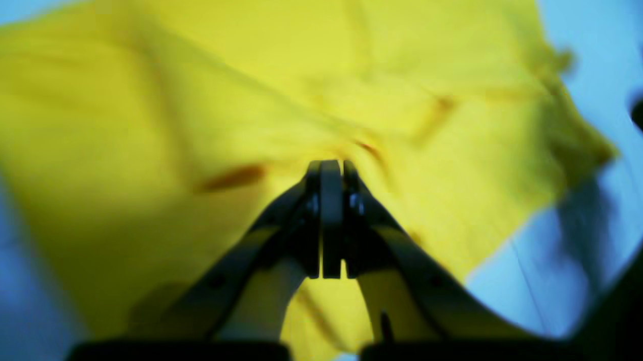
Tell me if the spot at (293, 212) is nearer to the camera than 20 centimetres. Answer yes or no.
yes
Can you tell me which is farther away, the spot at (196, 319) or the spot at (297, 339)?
the spot at (297, 339)
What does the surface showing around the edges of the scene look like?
It is a pale, bluish-white surface.
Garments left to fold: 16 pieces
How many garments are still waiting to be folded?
There are 16 pieces still waiting to be folded.
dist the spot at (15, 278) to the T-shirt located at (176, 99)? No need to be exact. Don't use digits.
twelve centimetres
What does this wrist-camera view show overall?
A large, crumpled piece of bright yellow fabric fills most of the view, lying on a pale bluish surface. The dark gripper reaches in from the bottom edge, and the picture is rather blurry.
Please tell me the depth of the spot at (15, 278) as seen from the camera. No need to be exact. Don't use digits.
fourteen centimetres
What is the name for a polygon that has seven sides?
A seven-sided polygon is called a heptagon.
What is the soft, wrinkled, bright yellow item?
A piece of yellow cloth
